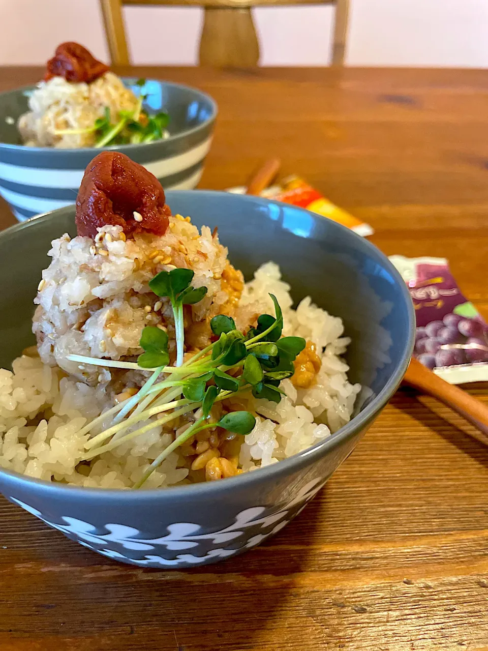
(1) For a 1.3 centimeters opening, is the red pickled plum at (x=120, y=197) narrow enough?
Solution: No.
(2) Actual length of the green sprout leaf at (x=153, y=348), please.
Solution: 1.1 centimeters.
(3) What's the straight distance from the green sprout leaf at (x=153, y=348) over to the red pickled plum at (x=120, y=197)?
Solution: 4.4 centimeters.
